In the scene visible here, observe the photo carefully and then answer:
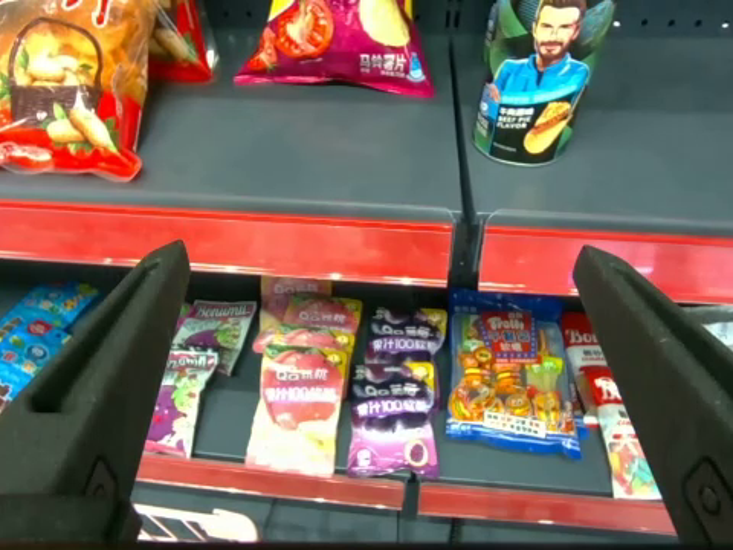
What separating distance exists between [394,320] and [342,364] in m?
0.114

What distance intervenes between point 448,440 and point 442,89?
424 mm

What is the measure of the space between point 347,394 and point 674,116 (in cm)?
48.3

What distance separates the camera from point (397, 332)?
738mm

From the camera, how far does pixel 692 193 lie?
1.062 ft

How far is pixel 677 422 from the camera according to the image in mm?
89

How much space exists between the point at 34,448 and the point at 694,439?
0.340ft

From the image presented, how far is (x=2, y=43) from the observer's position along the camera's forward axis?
0.351m

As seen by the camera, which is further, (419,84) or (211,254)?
(419,84)

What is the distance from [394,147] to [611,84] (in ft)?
0.704

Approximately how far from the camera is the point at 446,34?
517mm

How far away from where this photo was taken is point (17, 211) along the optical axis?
338 mm

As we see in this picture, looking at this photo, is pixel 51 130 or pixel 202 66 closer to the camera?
pixel 51 130

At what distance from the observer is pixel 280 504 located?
65.3cm

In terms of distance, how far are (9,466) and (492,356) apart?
26.46 inches

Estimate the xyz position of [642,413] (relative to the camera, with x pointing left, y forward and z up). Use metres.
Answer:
(-0.054, 0.101, -0.027)

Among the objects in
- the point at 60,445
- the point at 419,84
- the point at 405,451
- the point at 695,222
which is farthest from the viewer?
the point at 405,451

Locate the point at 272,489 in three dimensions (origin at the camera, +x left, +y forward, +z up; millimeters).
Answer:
(120, 635, -275)

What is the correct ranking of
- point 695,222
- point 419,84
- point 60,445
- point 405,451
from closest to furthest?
point 60,445
point 695,222
point 419,84
point 405,451

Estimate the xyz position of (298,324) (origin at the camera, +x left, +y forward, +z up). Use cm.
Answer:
(10.0, 73.2, -7.3)

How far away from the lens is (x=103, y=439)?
0.080 m

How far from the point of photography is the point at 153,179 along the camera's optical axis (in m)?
0.338

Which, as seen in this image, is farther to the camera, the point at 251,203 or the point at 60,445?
the point at 251,203
